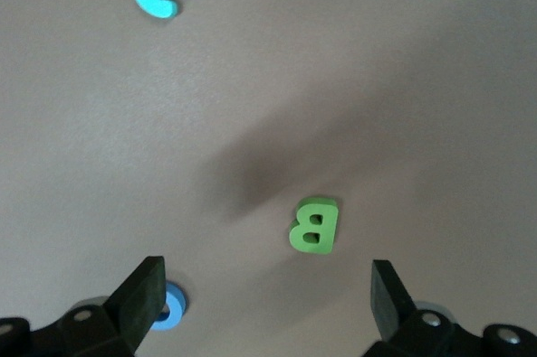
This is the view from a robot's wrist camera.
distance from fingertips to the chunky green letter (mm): 41
